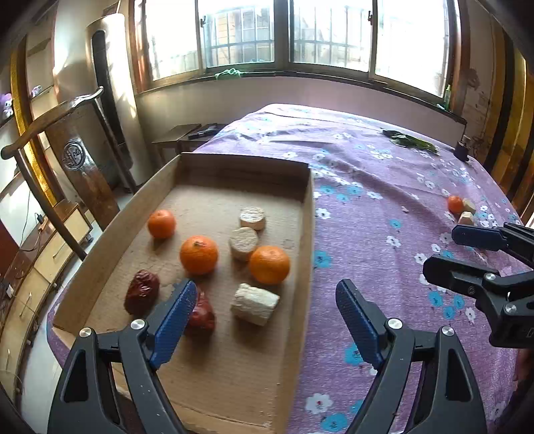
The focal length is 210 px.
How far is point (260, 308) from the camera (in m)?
0.14
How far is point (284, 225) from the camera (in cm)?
24.0
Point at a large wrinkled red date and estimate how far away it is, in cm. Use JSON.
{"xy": [143, 288], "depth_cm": 14.4}
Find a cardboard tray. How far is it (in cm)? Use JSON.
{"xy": [232, 382], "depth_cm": 11.9}
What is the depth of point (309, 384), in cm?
12.1
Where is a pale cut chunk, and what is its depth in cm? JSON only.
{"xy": [253, 305], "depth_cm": 14.2}
